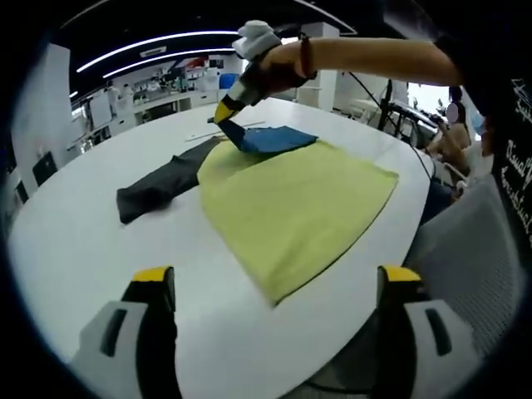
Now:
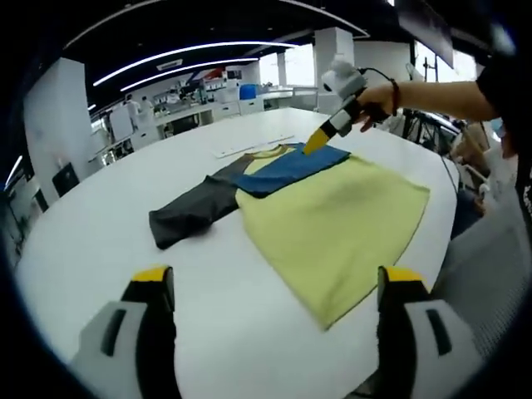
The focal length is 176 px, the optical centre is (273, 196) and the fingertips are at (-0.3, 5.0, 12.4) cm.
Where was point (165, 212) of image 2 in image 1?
[132, 188]
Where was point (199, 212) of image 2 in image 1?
[161, 186]
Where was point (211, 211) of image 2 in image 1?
[172, 186]
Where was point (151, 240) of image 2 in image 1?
[116, 215]
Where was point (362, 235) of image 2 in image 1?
[320, 213]
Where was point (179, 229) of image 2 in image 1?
[142, 203]
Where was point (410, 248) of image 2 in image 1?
[372, 229]
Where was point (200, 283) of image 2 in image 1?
[156, 254]
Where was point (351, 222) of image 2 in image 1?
[308, 200]
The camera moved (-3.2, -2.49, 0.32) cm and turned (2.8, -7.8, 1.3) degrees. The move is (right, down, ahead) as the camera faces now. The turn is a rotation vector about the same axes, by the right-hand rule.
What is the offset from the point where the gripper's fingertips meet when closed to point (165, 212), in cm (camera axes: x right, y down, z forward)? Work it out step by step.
In image 1: (132, 188)
Lens distortion: too large to triangulate
Estimated depth ≈ 29.4 cm
Right of the camera ≈ -21.0 cm
Down from the camera ≈ 3.2 cm
From the fingertips = (right, down, depth) - fingertips = (-21.0, 3.2, 29.4) - (-0.3, 5.0, 12.4) = (-20.7, -1.8, 17.0) cm
Would closing now pinch that exact spot? no
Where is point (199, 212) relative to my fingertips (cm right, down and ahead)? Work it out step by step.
In image 1: (161, 186)
Lens distortion: too large to triangulate
Estimated depth ≈ 29.7 cm
Right of the camera ≈ -13.6 cm
Down from the camera ≈ 2.9 cm
From the fingertips = (right, down, depth) - fingertips = (-13.6, 2.9, 29.7) - (-0.3, 5.0, 12.4) = (-13.3, -2.1, 17.3) cm
Would closing now pinch that exact spot? no
